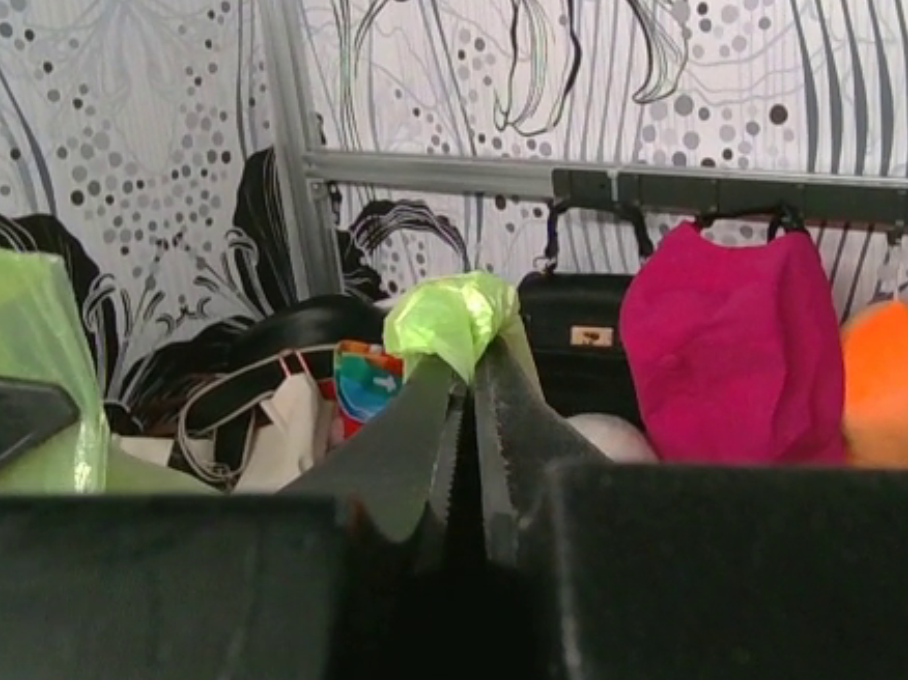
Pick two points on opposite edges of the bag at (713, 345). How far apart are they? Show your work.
True size ≈ 14.6 cm
Opposite edges: (629, 355), (837, 332)
Size in pixels = √((837 - 629)² + (355 - 332)²) = 209 px
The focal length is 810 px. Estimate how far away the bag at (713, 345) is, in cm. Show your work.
Depth = focal length · true size / size in pixels = 810 · 14.6 / 209 = 56.6 cm
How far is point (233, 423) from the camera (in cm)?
81.4
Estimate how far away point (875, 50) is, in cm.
59.0
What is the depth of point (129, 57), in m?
0.817
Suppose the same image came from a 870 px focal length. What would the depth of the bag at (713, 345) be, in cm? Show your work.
Depth = focal length · true size / size in pixels = 870 · 14.6 / 209 = 60.8 cm
